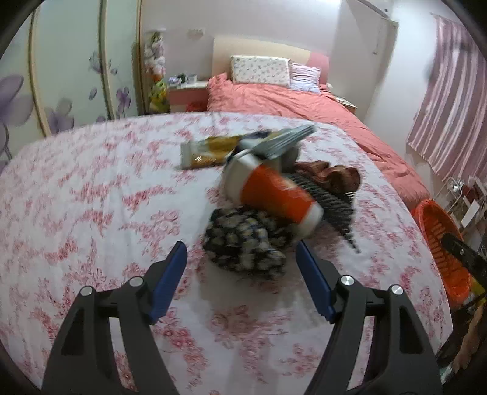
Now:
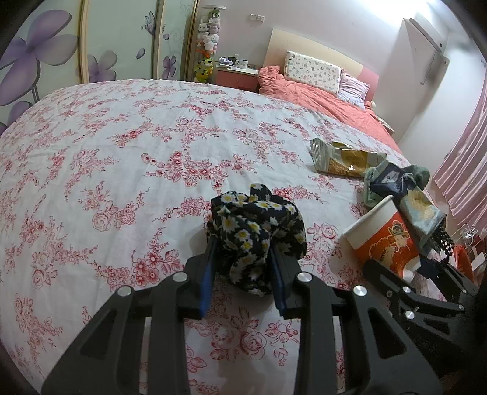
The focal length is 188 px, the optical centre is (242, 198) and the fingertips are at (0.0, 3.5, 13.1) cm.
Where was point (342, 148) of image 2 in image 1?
[212, 140]
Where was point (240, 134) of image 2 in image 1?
[130, 157]
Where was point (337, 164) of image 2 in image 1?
[201, 157]
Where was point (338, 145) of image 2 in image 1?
[212, 139]
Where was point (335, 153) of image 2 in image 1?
[201, 148]
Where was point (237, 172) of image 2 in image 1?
[116, 187]
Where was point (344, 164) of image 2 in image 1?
[212, 155]
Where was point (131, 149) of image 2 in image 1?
[65, 188]
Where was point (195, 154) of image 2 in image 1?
[96, 181]
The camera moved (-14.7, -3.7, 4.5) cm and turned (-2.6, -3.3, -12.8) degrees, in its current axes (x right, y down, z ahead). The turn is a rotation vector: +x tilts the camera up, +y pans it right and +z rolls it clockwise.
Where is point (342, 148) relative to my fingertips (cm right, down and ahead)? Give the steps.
In image 1: (212, 140)
Lens distortion: too large to triangulate
Depth: about 23.3 cm
Right of the camera: about 14.3 cm
Down from the camera: about -7.2 cm
Offset = (right, down, depth) - fingertips = (14.3, -7.2, 23.3) - (0.0, 3.5, 13.1) = (14.3, -10.7, 10.2) cm
If I closed now, would that point be between the fingertips? no
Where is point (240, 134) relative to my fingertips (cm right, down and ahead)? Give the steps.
In image 1: (130, 157)
Lens distortion: too large to triangulate
Depth: about 22.5 cm
Right of the camera: about -0.2 cm
Down from the camera: about -8.1 cm
Offset = (right, down, depth) - fingertips = (-0.2, -8.1, 22.5) - (0.0, 3.5, 13.1) = (-0.2, -11.6, 9.4) cm
If I closed now, would that point be between the fingertips? no
